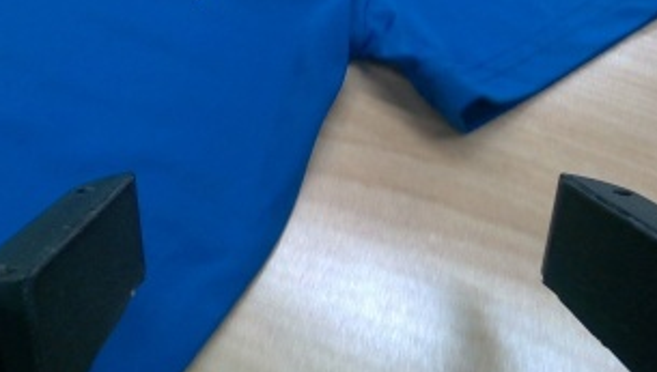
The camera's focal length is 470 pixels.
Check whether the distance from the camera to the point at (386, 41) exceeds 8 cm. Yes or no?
yes
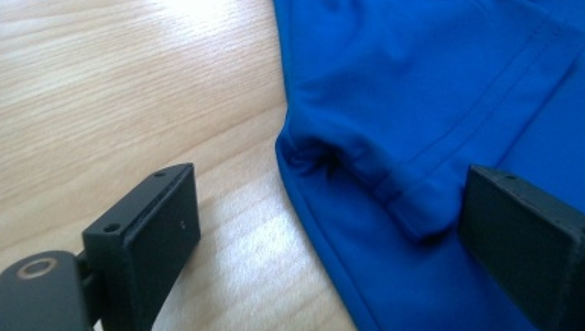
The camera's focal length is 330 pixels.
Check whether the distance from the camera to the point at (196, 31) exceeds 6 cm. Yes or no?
yes
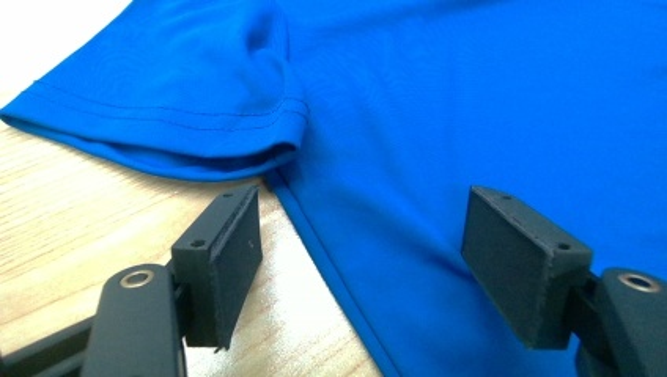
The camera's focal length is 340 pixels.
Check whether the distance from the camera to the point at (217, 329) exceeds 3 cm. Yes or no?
yes
